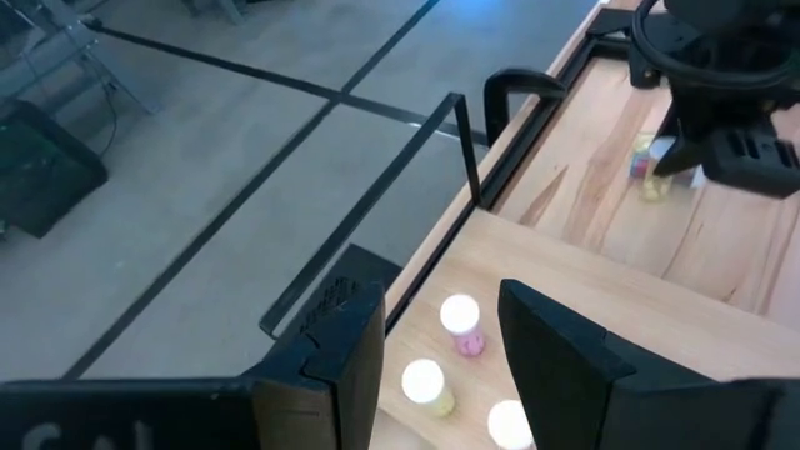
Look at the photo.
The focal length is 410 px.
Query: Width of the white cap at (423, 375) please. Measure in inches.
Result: Somewhere near 1.0 inches.
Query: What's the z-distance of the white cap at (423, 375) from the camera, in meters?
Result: Roughly 0.252 meters.
